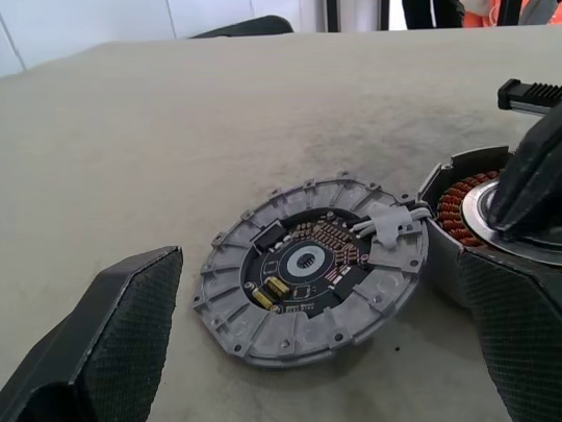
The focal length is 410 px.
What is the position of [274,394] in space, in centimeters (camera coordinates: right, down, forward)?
(-0.2, 6.1, 13.3)

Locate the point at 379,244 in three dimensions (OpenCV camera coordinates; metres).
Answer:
(0.038, 0.013, 0.159)

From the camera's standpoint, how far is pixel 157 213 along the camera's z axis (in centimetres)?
23.8

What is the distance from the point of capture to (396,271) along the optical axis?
0.146 meters

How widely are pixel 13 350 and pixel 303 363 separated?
0.123 m

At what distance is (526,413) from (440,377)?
0.061 metres

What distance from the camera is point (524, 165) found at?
148 millimetres

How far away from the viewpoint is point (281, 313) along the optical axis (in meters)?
0.149

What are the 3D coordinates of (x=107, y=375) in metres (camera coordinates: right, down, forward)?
(-0.027, 0.026, 0.064)

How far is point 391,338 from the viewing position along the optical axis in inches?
5.75

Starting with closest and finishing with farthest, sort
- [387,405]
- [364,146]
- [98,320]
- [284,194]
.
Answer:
[98,320] < [387,405] < [284,194] < [364,146]

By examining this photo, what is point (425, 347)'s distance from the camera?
14.1cm

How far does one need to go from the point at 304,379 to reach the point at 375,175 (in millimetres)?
135

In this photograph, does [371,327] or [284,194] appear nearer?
[371,327]

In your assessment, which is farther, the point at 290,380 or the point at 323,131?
the point at 323,131

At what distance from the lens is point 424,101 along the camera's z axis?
0.320 m

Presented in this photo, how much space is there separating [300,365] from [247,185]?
138 millimetres

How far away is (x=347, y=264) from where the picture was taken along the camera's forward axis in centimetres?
15.8

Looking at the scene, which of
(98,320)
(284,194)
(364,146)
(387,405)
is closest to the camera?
(98,320)

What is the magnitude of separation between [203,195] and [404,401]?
164mm

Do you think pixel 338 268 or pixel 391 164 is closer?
pixel 338 268

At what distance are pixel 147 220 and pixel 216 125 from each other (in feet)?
0.437

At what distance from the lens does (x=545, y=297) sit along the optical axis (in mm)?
69
